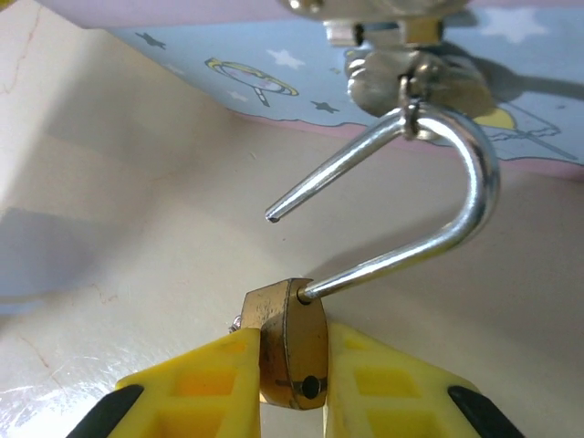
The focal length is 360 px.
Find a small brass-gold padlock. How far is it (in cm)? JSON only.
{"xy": [293, 326], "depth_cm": 8.4}
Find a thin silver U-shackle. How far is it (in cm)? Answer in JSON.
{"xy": [447, 123], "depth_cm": 5.6}
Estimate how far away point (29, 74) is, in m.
0.254
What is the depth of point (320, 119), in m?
0.104
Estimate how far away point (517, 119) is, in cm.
6.5
